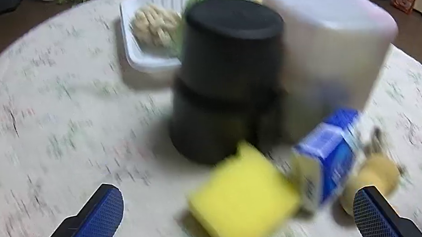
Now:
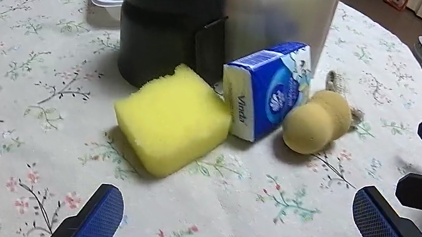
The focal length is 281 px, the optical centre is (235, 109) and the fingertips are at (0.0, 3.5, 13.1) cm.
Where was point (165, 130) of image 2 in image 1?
[242, 220]
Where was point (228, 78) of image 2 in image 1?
[297, 163]
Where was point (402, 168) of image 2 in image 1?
out of view
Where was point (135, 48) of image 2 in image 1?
[196, 130]
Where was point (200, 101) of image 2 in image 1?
[269, 184]
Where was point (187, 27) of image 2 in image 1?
[247, 107]
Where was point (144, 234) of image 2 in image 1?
out of view
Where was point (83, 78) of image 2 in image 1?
[137, 156]
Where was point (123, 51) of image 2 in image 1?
[177, 127]
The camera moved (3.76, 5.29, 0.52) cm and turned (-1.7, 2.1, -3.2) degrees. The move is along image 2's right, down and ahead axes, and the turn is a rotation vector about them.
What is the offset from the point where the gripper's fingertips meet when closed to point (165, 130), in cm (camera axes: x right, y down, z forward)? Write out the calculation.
Match in image 1: (242, 220)
Lens distortion: too large to triangulate
Depth by eye ≈ 16.7 cm
Right of the camera = (x - centre x) · depth / focal length = (165 - 235) · 16.7 / 281 = -4.2 cm
Down from the camera = (y - centre y) · depth / focal length = (130 - 109) · 16.7 / 281 = 1.2 cm
Offset = (right, down, depth) - fingertips = (-4.2, 1.2, 16.7) - (0.0, 3.5, 13.1) = (-4.2, -2.3, 3.6) cm
If I closed now, would that point be between the fingertips? no
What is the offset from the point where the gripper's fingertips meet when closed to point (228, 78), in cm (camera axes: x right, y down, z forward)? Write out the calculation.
Match in image 1: (297, 163)
Lens distortion: small
Corrected for the turn = (297, 163) rotated by (1.7, -2.1, 3.2) degrees = (283, 157)
Parallax in y = 157 - 78 = 79 px
Pixels from centre = 157 - 109 = 48 px
Depth = (focal length · move down - pixels from centre · move ahead) / parallax = (281 · 5.29 - 48 · 0.52) / 79 = (1486.49 - 24.96) / 79 = 1461.53 / 79 = 18.5 cm
Right of the camera = (x - centre x) · depth / focal length = (228 - 235) · 18.5 / 281 = -0.5 cm
Down from the camera = (y - centre y) · depth / focal length = (78 - 109) · 18.5 / 281 = -2.0 cm
Offset = (right, down, depth) - fingertips = (-0.5, -2.0, 18.5) - (0.0, 3.5, 13.1) = (-0.5, -5.5, 5.4) cm
If I closed now, would that point be between the fingertips? no
